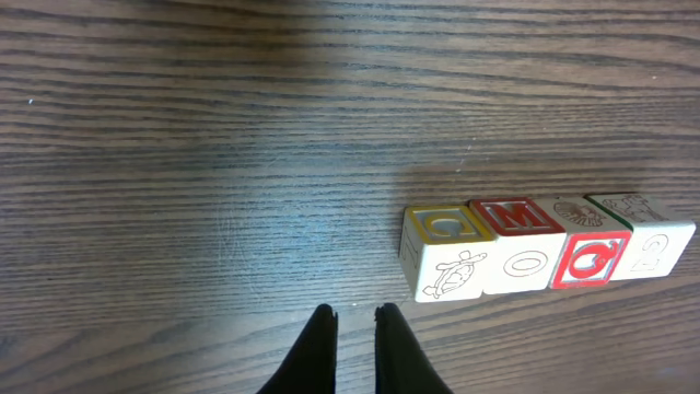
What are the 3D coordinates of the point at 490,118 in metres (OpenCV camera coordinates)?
(0.057, -0.033, 0.146)

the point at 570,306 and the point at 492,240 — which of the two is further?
the point at 570,306

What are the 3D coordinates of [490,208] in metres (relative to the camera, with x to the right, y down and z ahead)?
(0.062, 0.005, 0.158)

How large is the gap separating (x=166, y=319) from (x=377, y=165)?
12.8 centimetres

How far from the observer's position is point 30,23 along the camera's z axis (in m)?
0.11

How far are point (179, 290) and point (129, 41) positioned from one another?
10.8 centimetres

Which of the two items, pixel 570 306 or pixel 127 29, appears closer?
pixel 127 29

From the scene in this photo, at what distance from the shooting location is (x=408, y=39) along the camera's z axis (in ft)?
0.42

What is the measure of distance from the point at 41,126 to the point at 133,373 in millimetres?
136

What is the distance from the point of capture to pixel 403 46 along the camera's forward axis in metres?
0.13

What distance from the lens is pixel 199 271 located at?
0.16 meters

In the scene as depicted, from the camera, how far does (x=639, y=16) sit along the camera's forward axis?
134 mm

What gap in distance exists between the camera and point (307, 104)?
133 millimetres

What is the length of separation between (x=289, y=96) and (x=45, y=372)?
0.19 m

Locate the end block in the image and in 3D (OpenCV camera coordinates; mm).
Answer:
(444,252), at (36, 21, 138)

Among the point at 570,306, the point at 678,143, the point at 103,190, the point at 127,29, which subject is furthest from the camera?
the point at 570,306

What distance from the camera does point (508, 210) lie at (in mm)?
157

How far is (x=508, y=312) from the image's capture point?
206 millimetres
